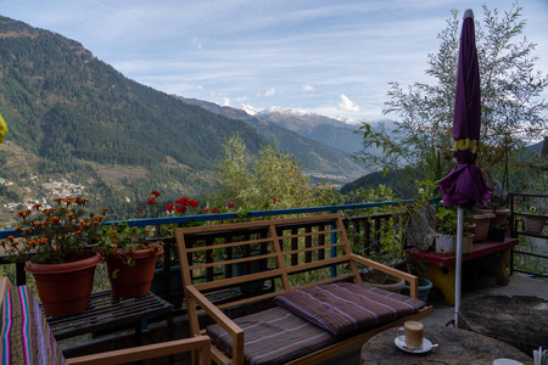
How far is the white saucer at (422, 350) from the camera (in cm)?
148.6
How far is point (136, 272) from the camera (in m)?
1.828
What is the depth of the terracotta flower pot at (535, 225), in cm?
402.3
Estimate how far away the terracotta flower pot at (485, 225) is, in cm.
370.9
